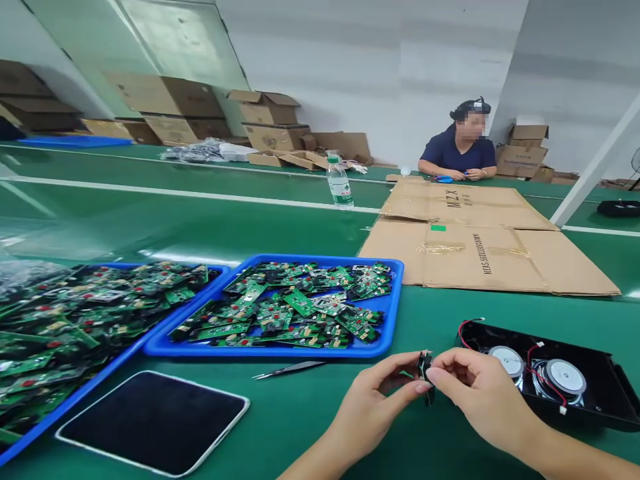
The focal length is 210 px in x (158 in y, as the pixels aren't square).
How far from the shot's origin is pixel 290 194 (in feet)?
5.950

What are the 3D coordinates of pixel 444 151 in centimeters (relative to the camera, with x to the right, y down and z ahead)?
(70.3, -76.0, 117.1)

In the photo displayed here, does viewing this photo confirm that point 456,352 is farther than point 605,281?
No

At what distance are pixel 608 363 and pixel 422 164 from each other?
4.490 feet

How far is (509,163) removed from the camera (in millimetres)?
1987

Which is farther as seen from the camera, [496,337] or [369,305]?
[369,305]

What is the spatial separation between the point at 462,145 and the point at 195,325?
5.017 ft

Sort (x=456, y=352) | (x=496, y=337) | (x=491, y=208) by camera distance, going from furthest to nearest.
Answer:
1. (x=491, y=208)
2. (x=496, y=337)
3. (x=456, y=352)

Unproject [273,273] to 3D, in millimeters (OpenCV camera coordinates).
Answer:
(-85, 92, 551)

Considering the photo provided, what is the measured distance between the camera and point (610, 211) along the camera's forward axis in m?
0.506

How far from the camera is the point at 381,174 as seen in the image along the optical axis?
1.243 metres

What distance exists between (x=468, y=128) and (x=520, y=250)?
1136 mm

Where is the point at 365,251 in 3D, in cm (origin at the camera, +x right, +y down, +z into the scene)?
(10.5, 3.8, 57.6)

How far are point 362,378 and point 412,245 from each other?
41.4cm

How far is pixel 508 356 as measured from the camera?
21.5 centimetres

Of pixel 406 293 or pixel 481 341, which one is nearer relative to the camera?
pixel 481 341

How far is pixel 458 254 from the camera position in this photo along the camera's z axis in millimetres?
473

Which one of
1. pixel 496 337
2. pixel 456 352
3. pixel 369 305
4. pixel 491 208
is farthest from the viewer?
pixel 491 208

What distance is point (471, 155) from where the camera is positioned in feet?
3.820

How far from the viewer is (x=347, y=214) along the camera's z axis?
888mm

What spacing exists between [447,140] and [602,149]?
0.992m

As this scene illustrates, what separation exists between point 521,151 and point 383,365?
308.8 centimetres

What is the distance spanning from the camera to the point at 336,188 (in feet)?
2.576
